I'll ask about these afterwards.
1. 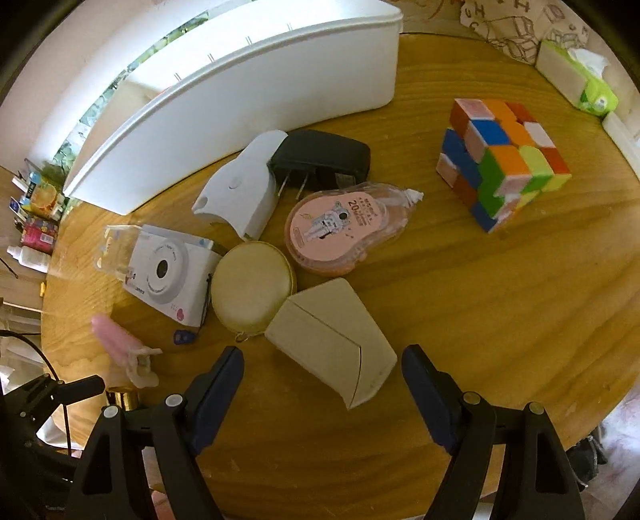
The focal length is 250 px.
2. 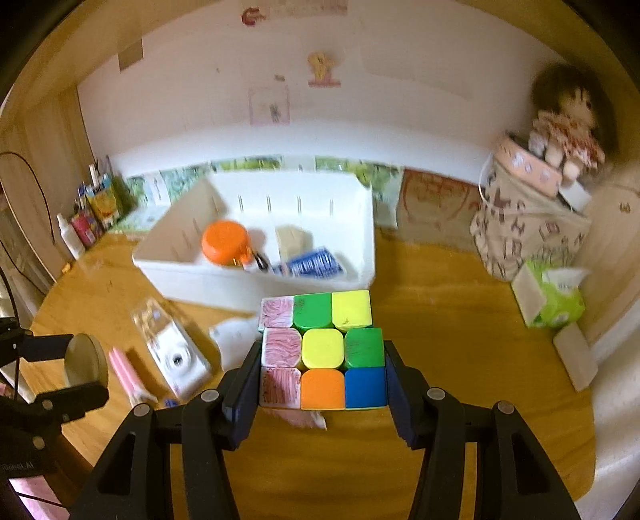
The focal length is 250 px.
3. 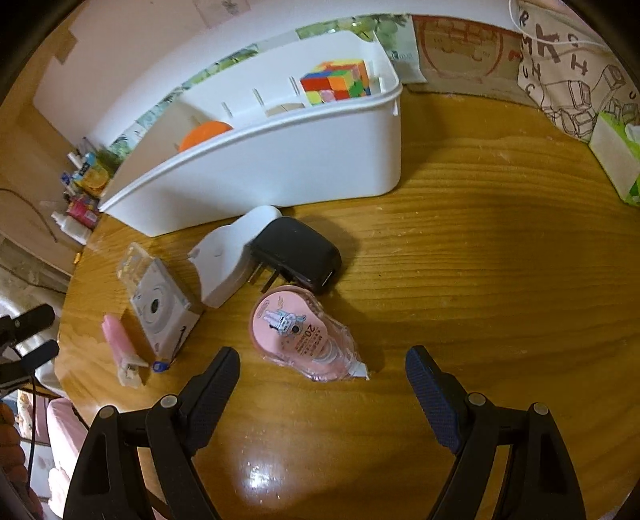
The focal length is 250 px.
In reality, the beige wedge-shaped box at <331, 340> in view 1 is 4 cm wide.
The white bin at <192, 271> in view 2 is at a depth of 25 cm.
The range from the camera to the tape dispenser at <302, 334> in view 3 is 14 cm.
